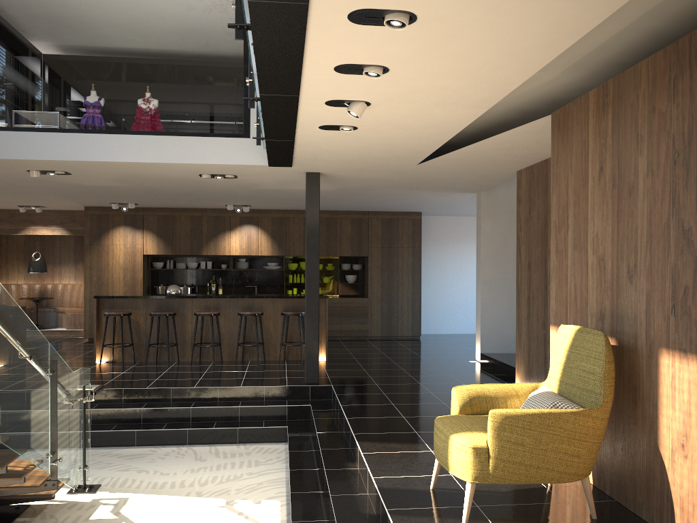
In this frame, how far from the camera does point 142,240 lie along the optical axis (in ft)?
40.0

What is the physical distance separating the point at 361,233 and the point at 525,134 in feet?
24.0

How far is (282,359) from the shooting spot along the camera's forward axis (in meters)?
9.65

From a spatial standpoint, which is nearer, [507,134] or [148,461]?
[507,134]

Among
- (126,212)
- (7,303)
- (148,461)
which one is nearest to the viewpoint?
(7,303)

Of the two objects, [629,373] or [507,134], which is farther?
[507,134]

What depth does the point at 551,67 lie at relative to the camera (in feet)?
15.2

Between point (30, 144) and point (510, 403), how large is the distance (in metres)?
6.01

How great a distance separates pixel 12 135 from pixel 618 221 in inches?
254

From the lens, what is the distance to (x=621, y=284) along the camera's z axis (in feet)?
12.3

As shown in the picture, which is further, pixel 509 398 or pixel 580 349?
pixel 509 398

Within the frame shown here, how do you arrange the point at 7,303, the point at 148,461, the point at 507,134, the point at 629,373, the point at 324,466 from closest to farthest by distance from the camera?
the point at 629,373, the point at 7,303, the point at 324,466, the point at 507,134, the point at 148,461

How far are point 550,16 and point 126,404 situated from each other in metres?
6.31

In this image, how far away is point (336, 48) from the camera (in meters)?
3.39

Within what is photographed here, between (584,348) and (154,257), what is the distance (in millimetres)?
10904

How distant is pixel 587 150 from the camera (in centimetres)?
419

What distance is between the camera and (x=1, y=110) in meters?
27.9

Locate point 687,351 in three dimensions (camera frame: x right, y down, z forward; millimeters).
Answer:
(1767, 424, 3150)

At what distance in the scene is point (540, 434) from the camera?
3.35 metres

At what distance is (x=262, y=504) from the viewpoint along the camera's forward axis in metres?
5.12

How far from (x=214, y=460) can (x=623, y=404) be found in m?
4.21

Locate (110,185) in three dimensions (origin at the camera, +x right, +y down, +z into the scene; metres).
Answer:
(-3.56, -1.26, 9.04)

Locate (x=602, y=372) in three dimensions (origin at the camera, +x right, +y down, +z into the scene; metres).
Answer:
(1.47, 0.59, 3.51)
